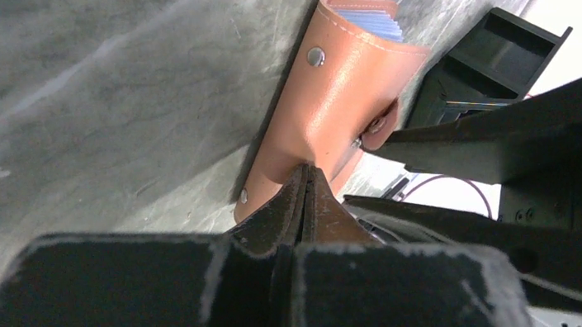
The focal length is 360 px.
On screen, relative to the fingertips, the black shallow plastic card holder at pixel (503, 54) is higher.
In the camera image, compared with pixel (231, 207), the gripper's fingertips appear higher.
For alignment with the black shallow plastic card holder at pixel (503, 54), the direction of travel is right.
